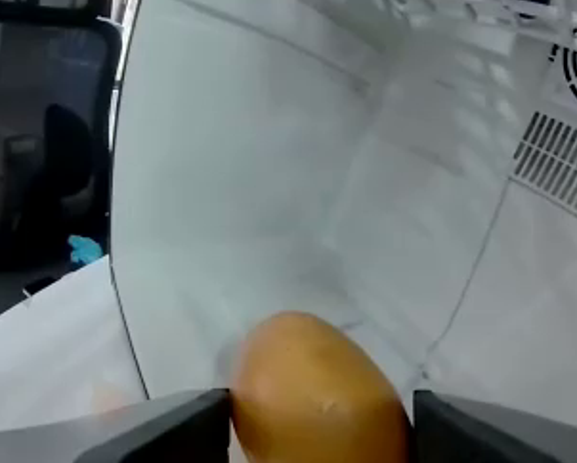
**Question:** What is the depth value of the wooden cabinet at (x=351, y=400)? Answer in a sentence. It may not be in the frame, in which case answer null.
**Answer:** null

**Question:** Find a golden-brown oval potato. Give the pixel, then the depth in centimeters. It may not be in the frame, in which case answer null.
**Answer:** (x=320, y=418), 8.8cm

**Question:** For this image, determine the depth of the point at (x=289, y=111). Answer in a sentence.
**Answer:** As far as I can tell, the point at (x=289, y=111) is 21.2cm from the camera.

